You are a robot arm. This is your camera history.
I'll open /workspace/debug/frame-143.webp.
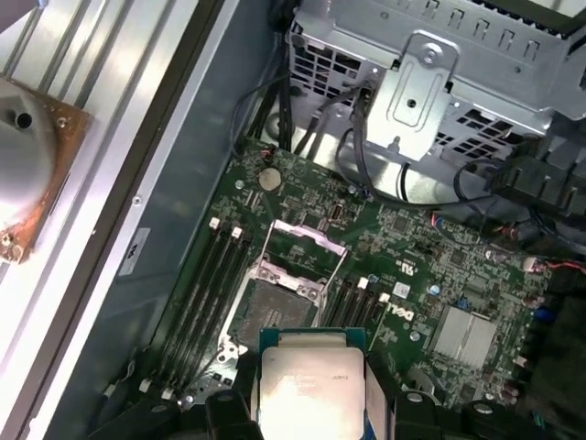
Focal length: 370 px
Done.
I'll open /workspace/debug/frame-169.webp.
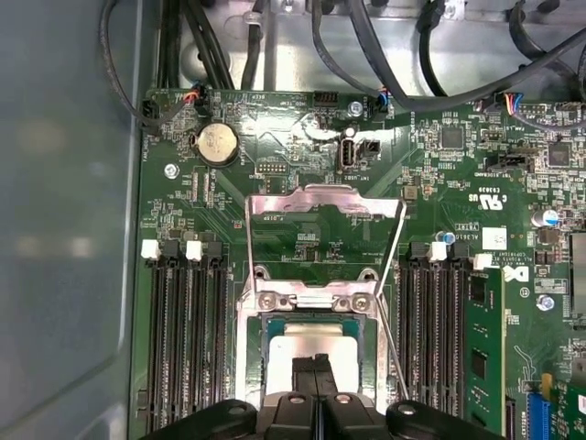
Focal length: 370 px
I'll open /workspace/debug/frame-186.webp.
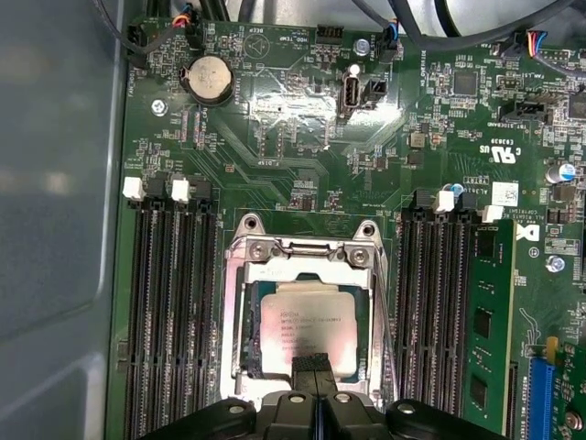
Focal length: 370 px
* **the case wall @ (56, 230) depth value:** 12.8 cm
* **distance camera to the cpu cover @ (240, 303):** 16.7 cm
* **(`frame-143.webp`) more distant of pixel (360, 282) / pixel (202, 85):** pixel (360, 282)
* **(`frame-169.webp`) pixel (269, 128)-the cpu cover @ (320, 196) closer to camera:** the cpu cover @ (320, 196)
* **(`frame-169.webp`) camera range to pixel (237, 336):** 18.1 cm
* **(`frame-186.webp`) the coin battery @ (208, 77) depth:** 16.6 cm
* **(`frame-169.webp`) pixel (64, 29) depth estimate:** 12.4 cm
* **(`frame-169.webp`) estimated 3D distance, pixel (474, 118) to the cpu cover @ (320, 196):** 11.6 cm
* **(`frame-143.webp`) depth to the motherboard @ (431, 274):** 32.2 cm
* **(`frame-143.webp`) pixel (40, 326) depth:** 33.8 cm
